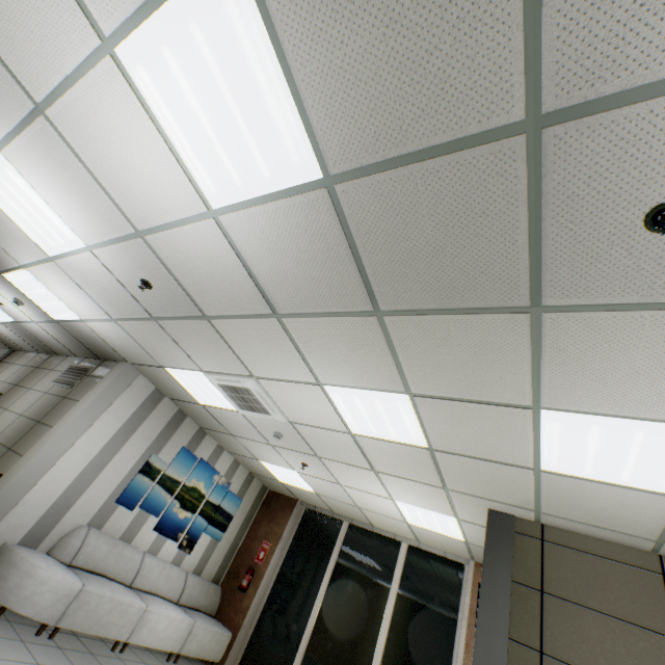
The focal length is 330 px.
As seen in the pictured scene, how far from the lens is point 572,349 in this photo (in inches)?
80.7

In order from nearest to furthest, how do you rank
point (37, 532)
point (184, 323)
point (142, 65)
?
1. point (142, 65)
2. point (184, 323)
3. point (37, 532)

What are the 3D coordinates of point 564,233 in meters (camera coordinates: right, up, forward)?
(1.12, 0.48, 1.60)

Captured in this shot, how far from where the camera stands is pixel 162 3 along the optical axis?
1594 mm

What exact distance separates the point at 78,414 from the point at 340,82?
5.84 m

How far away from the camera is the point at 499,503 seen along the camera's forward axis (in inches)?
156

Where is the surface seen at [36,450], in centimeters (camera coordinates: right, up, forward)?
(-423, -169, 476)

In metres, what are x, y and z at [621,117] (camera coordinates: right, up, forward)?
(1.09, 0.80, 1.25)

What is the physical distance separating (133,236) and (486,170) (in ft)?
9.70

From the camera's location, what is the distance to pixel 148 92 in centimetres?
195

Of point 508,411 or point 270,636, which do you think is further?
point 270,636

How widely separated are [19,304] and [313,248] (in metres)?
6.19

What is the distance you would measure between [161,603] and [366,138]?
7.41 meters

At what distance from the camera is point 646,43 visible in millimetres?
1100

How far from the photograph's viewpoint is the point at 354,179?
1.83 meters

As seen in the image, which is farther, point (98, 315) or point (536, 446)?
point (98, 315)

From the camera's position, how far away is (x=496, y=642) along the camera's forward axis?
3.31m

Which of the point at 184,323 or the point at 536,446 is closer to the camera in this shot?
the point at 536,446

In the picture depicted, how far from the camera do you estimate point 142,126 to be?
6.98 feet

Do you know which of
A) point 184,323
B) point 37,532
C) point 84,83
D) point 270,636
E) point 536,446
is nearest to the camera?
point 84,83

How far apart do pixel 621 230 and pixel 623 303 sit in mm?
453

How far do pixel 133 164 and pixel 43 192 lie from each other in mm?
1449

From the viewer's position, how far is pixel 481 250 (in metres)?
1.83
